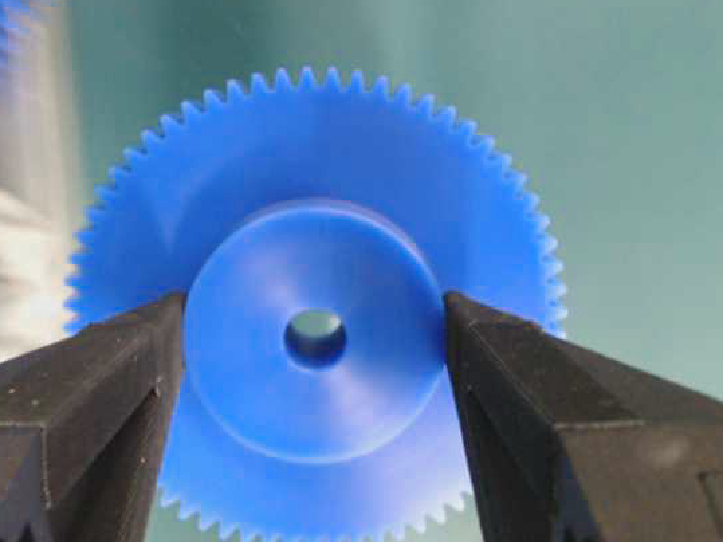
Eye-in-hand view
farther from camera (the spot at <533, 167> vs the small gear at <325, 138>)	spot at <533, 167>
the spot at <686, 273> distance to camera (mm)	276
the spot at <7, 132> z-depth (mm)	253
